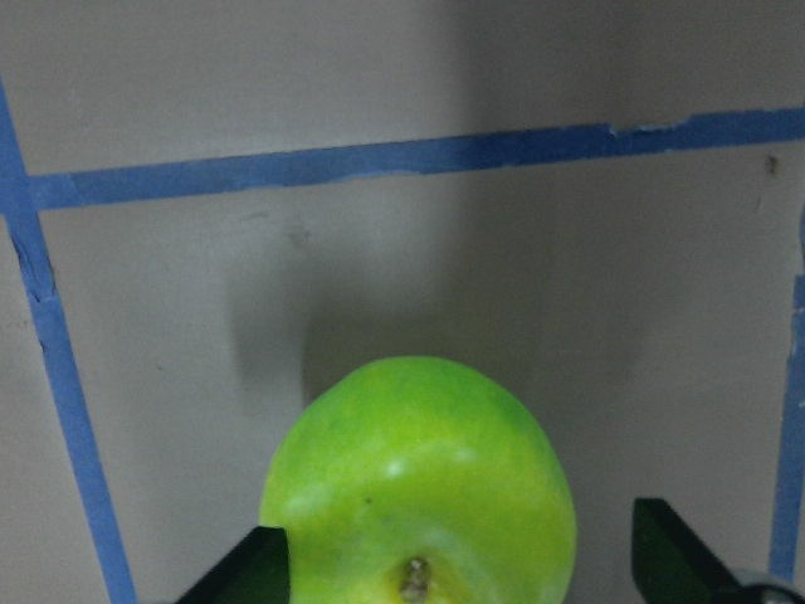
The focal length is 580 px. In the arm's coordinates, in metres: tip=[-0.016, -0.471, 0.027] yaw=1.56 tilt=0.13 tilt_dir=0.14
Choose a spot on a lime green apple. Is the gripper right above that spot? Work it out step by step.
Lime green apple: pixel (421, 483)
Spot straight below the gripper: (451, 513)
Gap right in the image ≈ -0.009 m
Gap up in the image ≈ 0.024 m
Image right, in the arm's axes = (cos(yaw), sin(yaw)) = (cos(1.56), sin(1.56)) = (0.011, 1.000)
Image up, in the arm's axes = (-sin(yaw), cos(yaw)) = (-1.000, 0.011)
Move = gap right × image right + gap up × image up = -0.009 × (0.011, 1.000) + 0.024 × (-1.000, 0.011) = (-0.024, -0.009) m
New position = tip + move = (-0.016, -0.471) + (-0.024, -0.009) = (-0.040, -0.480) m
Length of the move = √((-0.024)² + (-0.009)²) = 0.026 m
Lined up (within 0.02 m)? 0.026 ≥ 0.02, so no
